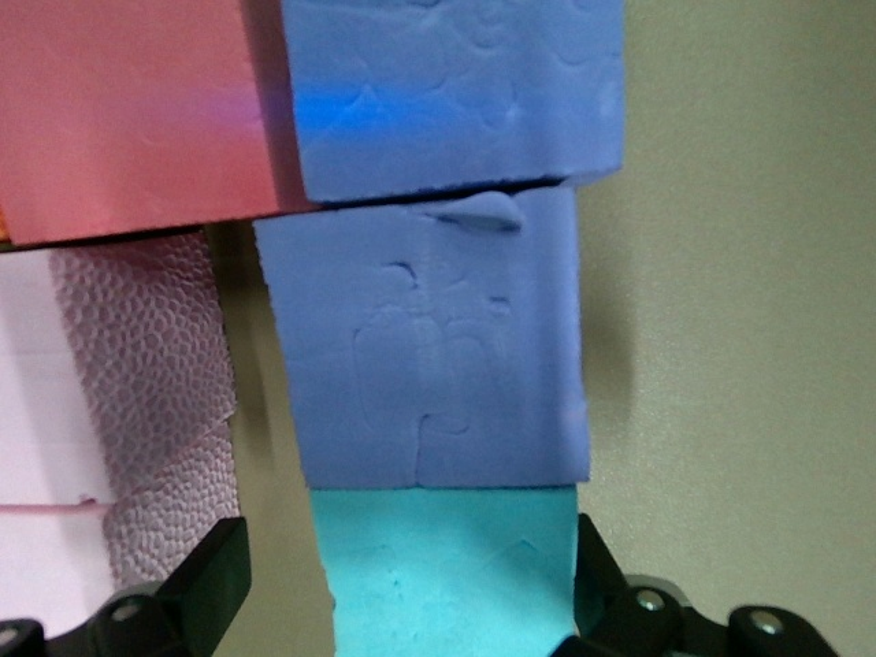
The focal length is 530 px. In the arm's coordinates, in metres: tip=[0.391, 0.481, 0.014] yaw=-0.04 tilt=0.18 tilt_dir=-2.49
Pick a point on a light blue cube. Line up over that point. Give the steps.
Light blue cube: pixel (452, 576)
Going straight down, the gripper lands at: (406, 523)
Error right in the image ≈ 0.019 m
Error up in the image ≈ 0.016 m, ignoring height (the point only appears below the landing spot because of the viewpoint)
Image right, in the arm's axes = (cos(yaw), sin(yaw)) = (cos(-0.04), sin(-0.04)) = (0.999, -0.040)
Image up, in the arm's axes = (-sin(yaw), cos(yaw)) = (0.040, 0.999)
Move = error right · image right + error up · image up = 0.019 · (0.999, -0.040) + 0.016 · (0.040, 0.999) = (0.020, 0.015) m
Goal = tip + move = (0.391, 0.481) + (0.020, 0.015) = (0.411, 0.496) m
Length of the move = √(0.020² + 0.015²) = 0.025 m
Lined up before moving (within 0.02 m)? 0.025 ≥ 0.02, so no
